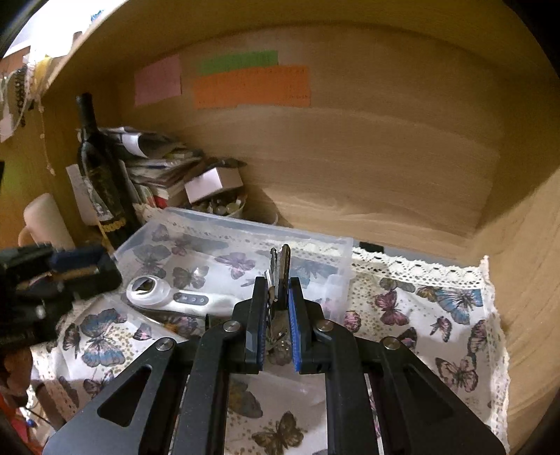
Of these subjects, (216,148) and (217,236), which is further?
(216,148)

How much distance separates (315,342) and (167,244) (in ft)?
1.028

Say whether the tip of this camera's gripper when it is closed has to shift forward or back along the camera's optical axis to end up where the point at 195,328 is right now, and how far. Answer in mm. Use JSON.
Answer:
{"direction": "forward", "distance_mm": 84}

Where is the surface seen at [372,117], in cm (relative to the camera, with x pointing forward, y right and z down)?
(24.4, 13.4, -15.7)

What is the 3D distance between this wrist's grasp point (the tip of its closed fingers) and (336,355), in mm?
70

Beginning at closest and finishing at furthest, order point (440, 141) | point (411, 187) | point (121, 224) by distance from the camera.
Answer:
point (440, 141) < point (411, 187) < point (121, 224)

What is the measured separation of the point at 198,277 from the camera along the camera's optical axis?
0.905ft

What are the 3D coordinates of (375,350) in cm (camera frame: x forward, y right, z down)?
(6.4, 3.7, 4.3)

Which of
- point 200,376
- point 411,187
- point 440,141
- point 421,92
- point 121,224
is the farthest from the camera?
point 121,224

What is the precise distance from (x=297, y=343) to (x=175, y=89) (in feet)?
1.425

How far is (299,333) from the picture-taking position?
74mm

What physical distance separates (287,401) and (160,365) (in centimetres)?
15.6

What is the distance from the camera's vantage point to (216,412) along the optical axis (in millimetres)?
41

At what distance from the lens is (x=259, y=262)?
0.300 meters

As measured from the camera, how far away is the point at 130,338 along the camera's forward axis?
190 mm

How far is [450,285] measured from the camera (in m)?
0.227

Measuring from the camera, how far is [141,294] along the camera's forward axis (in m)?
0.205

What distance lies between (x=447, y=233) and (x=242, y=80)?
16.48 inches

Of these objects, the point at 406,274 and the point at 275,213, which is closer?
the point at 406,274

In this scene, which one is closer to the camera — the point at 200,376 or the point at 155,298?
the point at 200,376

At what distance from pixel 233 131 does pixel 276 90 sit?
3.98 inches

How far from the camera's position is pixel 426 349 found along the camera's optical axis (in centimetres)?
17.1

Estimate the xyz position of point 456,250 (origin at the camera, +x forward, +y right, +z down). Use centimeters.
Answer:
(28.8, 33.0, 3.2)

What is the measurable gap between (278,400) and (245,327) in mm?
135

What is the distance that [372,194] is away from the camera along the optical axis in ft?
1.010

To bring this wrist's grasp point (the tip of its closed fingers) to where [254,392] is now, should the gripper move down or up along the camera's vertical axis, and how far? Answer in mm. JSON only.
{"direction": "down", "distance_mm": 111}

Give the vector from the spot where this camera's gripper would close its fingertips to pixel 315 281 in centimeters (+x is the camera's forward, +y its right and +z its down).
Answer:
(14.1, 5.2, 2.6)
